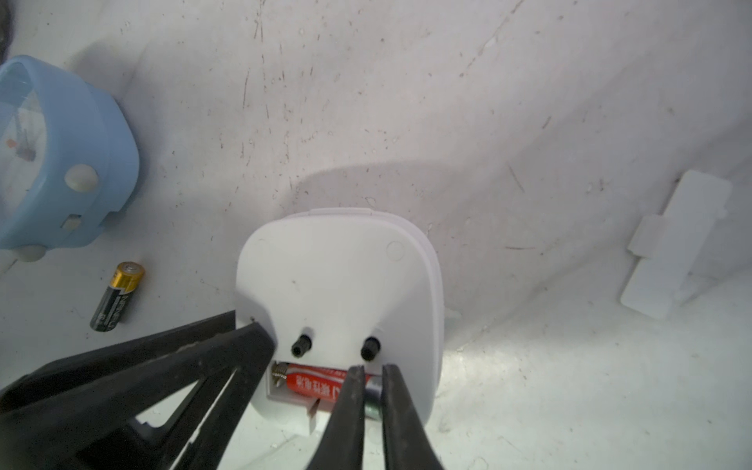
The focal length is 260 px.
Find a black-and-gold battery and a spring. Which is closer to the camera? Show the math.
Black-and-gold battery: pixel (117, 297), depth: about 17.4 cm
Spring: pixel (278, 372), depth: about 11.7 cm
Compare the depths: 11.7 < 17.4
Closer to the camera: spring
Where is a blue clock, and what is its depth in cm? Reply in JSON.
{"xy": [61, 163], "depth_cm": 13.4}
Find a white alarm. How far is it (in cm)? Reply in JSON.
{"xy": [337, 284], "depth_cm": 10.5}
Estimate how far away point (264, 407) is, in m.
0.120
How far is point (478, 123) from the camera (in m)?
0.126
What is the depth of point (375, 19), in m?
0.135
